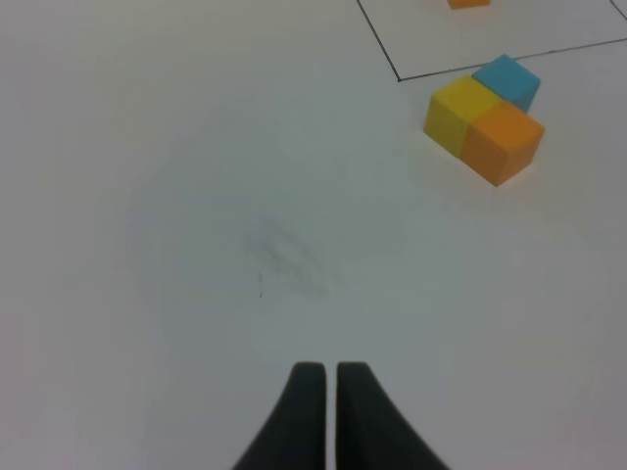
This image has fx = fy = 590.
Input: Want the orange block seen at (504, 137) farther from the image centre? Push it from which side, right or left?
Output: left
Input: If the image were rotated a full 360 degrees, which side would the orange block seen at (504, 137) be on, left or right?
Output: right
